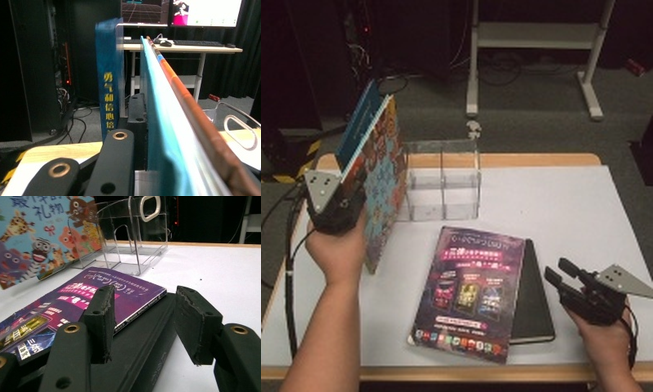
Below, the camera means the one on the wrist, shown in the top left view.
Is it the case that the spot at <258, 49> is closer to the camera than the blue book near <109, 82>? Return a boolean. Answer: False
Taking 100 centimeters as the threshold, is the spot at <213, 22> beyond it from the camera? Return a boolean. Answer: True
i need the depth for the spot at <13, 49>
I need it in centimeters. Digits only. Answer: 105
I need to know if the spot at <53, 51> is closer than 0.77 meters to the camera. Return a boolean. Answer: False
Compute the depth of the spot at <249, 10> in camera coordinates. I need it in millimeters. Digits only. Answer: 1994
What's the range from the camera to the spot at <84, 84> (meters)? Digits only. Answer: 1.93
